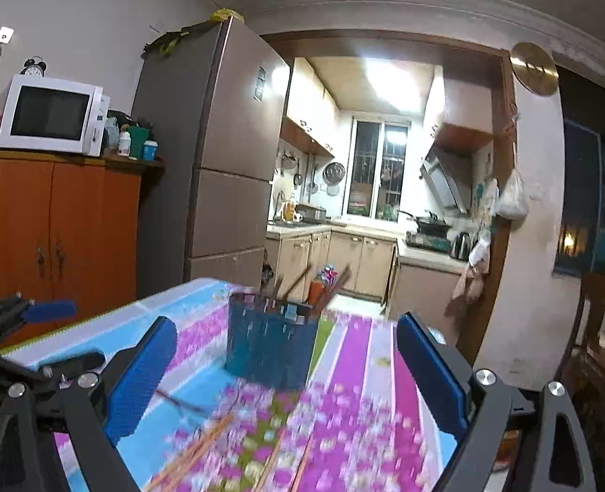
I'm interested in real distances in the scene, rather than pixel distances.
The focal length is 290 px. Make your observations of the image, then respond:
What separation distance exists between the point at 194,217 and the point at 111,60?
3.197 feet

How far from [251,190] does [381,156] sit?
2.75m

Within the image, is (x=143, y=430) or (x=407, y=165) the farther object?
(x=407, y=165)

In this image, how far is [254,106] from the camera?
1.22 metres

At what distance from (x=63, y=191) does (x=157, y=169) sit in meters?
0.47

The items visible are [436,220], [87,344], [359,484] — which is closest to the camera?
[359,484]

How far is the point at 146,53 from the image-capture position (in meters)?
1.15

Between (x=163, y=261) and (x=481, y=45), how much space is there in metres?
2.06

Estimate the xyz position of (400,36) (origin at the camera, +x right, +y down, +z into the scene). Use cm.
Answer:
(59.9, -122.3, 130.2)

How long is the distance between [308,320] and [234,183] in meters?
0.94

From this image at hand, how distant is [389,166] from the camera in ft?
11.88

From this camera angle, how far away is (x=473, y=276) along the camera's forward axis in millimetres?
1393

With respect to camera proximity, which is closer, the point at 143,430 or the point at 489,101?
the point at 143,430

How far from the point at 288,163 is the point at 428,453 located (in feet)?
10.20

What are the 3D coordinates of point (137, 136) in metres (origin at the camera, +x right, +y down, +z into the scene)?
(-0.641, -0.429, 0.939)

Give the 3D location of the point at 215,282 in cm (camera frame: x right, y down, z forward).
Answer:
(-28.7, 12.1, 92.0)

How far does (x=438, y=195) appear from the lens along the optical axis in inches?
108.21

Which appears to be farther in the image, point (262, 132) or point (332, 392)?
point (262, 132)

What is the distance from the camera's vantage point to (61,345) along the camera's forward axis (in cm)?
37.9

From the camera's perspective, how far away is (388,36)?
4.352 ft

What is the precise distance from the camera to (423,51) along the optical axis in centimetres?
135.6

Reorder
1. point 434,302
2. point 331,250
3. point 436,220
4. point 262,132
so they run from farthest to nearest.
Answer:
point 331,250
point 436,220
point 434,302
point 262,132

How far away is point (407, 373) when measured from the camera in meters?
0.52
